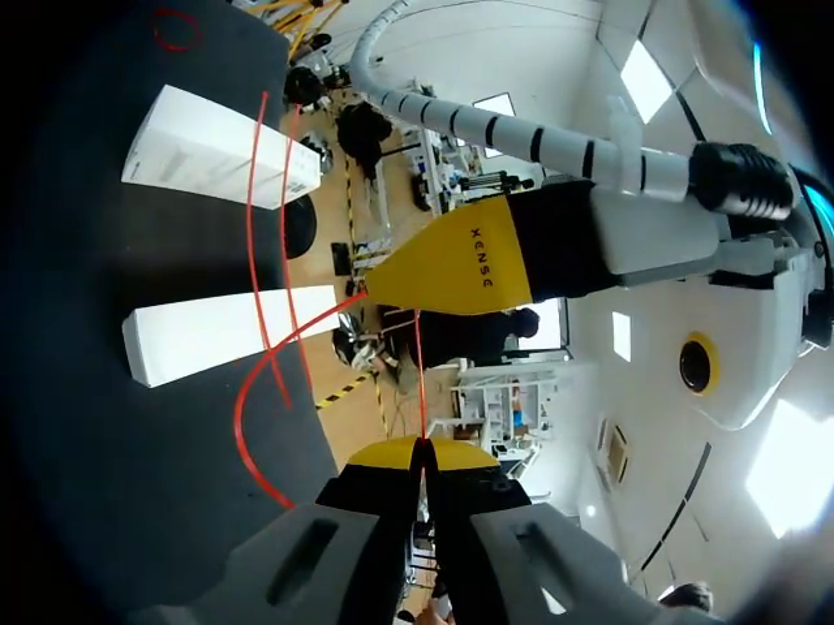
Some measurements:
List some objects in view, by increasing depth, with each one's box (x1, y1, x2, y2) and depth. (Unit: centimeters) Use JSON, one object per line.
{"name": "black office chair", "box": [285, 195, 317, 259], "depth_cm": 91.2}
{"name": "white shelving unit", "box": [418, 128, 443, 217], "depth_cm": 163.7}
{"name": "white shelving unit", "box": [452, 372, 558, 445], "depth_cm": 421.2}

